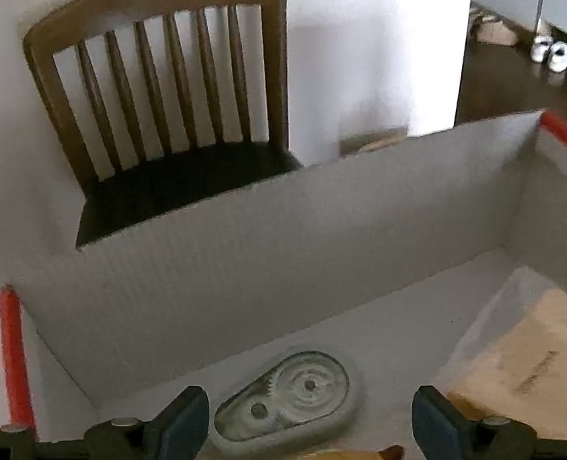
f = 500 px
As far as I can tell, the spot at 359,137 is 121.8 cm from the camera.
Of the spot at 50,222 and the spot at 132,399, the one nearer the lens is the spot at 132,399.
Comparing how far the spot at 357,50 and the spot at 215,330 are from the camera, the nearer is the spot at 215,330.
A straight line from the spot at 215,330 to the spot at 359,137 would be 103.4 cm long.
